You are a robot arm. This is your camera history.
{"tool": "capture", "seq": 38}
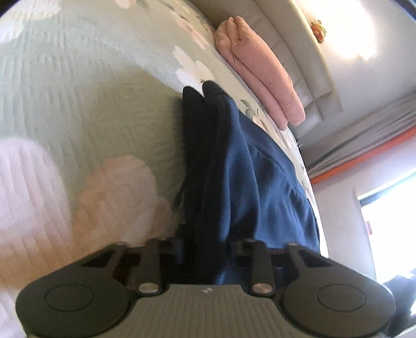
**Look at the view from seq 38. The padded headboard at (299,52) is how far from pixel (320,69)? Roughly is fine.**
Just about 0.25 m.

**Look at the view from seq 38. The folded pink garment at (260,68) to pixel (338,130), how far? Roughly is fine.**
My estimate is 1.57 m.

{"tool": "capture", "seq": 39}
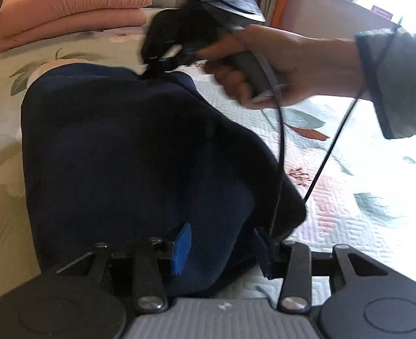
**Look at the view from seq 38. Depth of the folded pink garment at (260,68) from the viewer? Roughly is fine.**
The folded pink garment at (260,68) sits about 0.72 m away.

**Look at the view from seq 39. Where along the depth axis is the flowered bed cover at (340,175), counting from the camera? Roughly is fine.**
Roughly 0.33 m.

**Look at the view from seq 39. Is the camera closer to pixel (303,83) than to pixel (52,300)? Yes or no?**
No.

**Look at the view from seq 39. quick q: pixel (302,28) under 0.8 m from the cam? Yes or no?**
No.

